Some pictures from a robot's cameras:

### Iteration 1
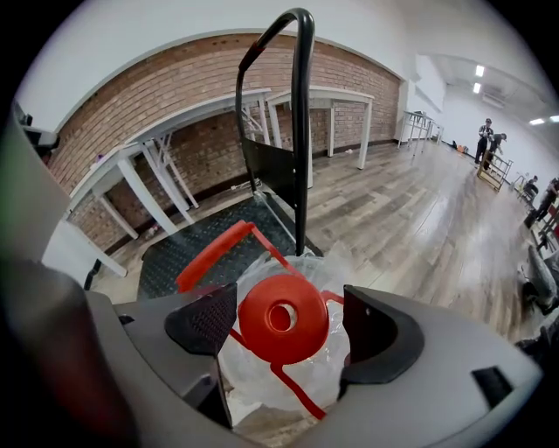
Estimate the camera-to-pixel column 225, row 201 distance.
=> 115cm
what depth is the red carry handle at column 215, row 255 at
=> 12cm

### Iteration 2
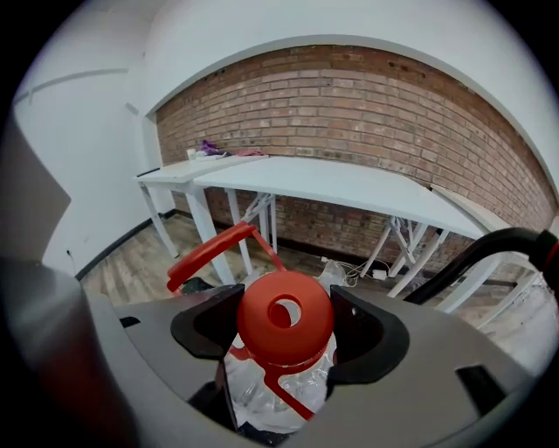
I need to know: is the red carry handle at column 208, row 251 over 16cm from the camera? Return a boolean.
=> false

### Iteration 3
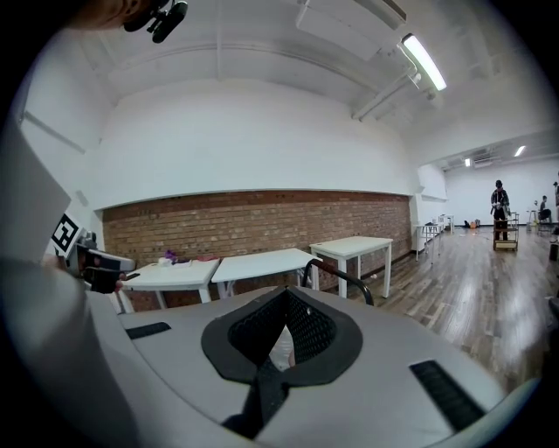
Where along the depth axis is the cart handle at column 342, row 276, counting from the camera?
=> 50cm
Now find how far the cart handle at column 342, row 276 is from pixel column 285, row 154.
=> 134cm
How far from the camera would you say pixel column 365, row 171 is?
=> 176cm
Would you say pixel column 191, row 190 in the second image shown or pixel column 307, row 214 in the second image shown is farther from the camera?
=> pixel column 307, row 214 in the second image shown
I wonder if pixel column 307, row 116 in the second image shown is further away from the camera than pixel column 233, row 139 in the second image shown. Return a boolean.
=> false
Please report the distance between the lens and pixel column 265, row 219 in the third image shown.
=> 143cm
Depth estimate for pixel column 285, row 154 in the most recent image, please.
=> 138cm
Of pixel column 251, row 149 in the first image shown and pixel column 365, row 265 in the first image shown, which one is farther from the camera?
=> pixel column 365, row 265 in the first image shown
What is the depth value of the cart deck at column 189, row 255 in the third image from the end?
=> 55cm
